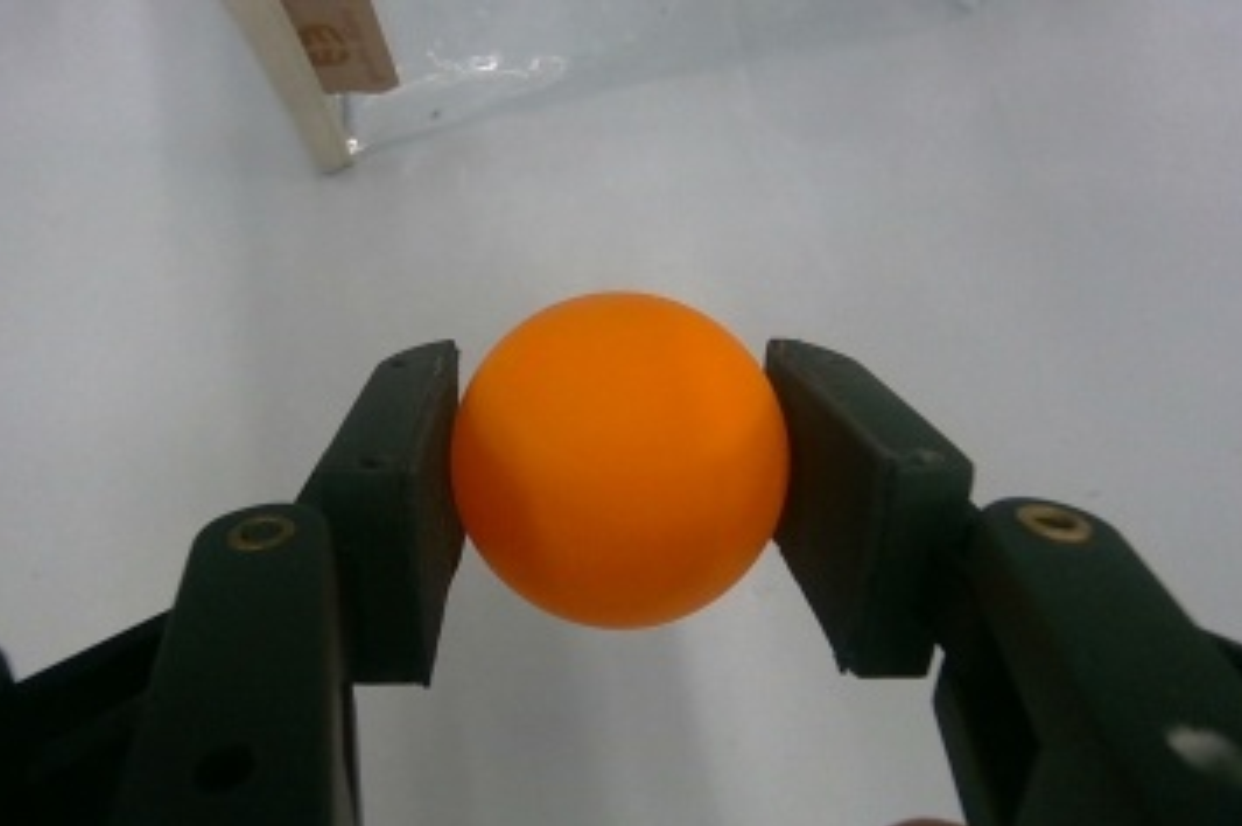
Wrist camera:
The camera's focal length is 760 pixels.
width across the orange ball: 4.1 cm
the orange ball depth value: 8.8 cm
